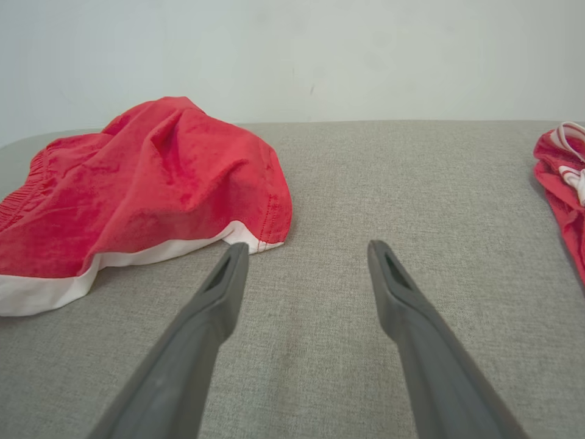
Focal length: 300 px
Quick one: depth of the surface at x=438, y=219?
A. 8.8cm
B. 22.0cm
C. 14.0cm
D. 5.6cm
B
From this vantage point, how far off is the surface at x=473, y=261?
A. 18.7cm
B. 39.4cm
A
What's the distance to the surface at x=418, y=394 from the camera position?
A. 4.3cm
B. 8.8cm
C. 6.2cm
C
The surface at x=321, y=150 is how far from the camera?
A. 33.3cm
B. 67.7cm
A
